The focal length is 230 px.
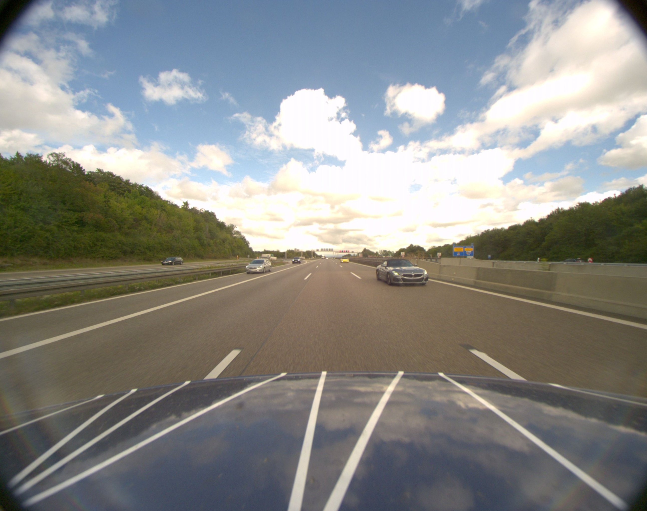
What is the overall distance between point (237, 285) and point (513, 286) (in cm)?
1334

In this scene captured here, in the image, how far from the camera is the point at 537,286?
294 inches

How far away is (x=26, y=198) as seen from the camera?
28163 millimetres

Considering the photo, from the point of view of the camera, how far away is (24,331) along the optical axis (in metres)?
5.57

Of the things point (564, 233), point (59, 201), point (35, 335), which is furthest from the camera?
point (564, 233)

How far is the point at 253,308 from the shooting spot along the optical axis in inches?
296

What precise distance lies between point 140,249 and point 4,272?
22744 mm

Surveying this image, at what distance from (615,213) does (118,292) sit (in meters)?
82.5

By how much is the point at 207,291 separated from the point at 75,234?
3672cm

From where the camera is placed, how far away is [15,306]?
7269 millimetres

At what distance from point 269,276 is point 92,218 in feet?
118

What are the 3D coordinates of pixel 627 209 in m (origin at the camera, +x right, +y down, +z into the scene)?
(63.57, -10.19, 47.78)

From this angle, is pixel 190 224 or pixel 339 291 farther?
pixel 190 224

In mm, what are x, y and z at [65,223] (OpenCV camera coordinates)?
(-37064, -4999, 32519)

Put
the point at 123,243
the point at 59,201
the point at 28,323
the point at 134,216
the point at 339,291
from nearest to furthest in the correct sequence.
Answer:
the point at 28,323
the point at 339,291
the point at 59,201
the point at 123,243
the point at 134,216

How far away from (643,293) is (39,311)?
16.5 meters

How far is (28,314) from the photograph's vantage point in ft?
23.4

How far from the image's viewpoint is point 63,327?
5.83m

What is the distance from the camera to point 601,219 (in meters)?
50.3

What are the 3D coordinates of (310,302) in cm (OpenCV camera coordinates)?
(-52, 160, 825)

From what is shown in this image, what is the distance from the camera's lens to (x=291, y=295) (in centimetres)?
966

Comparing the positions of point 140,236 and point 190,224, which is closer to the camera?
point 140,236

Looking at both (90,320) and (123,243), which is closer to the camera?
(90,320)
